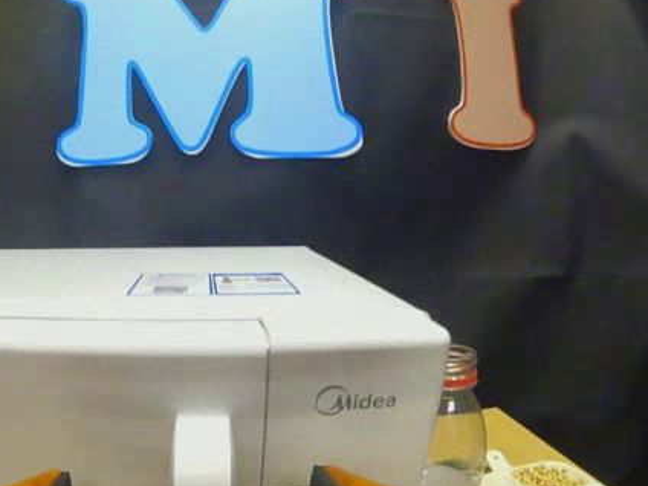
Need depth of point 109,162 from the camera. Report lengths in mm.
510 mm

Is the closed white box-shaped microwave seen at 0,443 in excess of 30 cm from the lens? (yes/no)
No

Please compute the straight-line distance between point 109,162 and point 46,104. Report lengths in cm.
11.7 cm

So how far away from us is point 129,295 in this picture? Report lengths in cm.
20.7 cm

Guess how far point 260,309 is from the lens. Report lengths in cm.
19.4 cm

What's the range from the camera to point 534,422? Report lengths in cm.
60.5 cm

